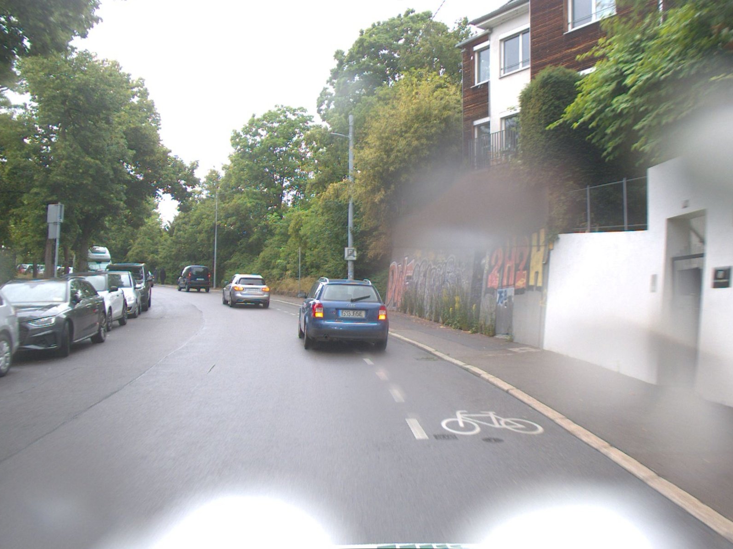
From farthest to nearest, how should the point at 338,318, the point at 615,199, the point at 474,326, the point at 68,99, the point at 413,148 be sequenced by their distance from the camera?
the point at 413,148
the point at 68,99
the point at 474,326
the point at 615,199
the point at 338,318

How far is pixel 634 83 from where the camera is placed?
1096cm

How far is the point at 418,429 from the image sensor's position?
7360mm

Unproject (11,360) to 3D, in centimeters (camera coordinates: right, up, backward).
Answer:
(-535, -124, -1141)

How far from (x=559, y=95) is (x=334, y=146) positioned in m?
25.5

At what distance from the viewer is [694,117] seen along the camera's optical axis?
10.9 meters

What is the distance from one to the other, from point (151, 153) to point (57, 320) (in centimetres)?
2150

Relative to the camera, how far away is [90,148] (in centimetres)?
2783

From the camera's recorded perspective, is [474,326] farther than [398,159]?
No

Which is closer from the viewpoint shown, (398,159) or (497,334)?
(497,334)

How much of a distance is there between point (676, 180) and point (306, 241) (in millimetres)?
39772

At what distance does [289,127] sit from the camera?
193 feet

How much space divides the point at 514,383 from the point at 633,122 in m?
4.77

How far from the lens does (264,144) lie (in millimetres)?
57845

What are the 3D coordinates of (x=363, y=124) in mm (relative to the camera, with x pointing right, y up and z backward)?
(-166, 7342, -37954)

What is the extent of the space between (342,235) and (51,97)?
15888mm

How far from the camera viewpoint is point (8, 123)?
27.1 meters

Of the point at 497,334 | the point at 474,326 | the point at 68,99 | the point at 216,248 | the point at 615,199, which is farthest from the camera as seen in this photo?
the point at 216,248

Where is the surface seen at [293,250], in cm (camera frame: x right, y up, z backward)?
(-504, 157, -5146)

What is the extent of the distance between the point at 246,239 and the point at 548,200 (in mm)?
51422

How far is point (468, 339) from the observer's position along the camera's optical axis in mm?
17514

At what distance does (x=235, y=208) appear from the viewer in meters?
62.1

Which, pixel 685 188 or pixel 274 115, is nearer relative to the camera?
pixel 685 188
